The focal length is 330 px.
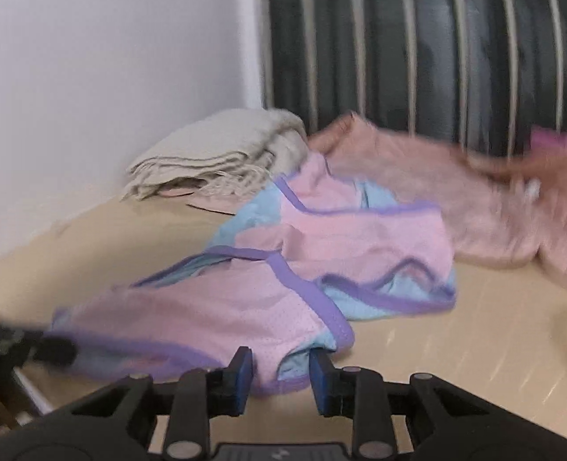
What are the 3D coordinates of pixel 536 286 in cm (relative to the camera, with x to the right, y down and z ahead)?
(24.4, 4.4, 24.0)

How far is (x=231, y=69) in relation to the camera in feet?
3.033

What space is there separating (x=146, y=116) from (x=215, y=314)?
0.643 meters

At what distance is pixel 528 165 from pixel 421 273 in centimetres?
42.6

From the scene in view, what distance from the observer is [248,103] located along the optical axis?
1.025m

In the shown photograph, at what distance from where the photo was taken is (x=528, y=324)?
19.5 centimetres

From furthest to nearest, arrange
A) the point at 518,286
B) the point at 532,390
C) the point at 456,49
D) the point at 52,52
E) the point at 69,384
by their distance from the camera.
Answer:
the point at 456,49 > the point at 52,52 > the point at 518,286 > the point at 69,384 > the point at 532,390

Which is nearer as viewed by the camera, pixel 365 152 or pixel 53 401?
pixel 53 401

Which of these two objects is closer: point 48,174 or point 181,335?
point 181,335

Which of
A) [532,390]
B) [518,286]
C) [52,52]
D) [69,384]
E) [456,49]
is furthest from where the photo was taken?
[456,49]

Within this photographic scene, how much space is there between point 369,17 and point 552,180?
1.986ft

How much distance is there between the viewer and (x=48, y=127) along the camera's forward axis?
1.489ft

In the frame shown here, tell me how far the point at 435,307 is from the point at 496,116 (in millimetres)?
764

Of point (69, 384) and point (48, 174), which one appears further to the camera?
point (48, 174)

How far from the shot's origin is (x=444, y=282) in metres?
0.242

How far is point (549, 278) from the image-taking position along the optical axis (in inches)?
9.88

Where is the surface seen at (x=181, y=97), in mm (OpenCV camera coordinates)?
(-257, -347, 758)

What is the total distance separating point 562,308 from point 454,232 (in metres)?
0.158

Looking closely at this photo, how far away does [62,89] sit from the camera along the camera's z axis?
0.462 meters

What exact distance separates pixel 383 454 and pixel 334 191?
0.455m

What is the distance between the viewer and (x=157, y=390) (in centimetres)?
7.8

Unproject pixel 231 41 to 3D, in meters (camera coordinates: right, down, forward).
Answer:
(-0.160, -0.607, 0.900)

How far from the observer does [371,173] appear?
605 mm
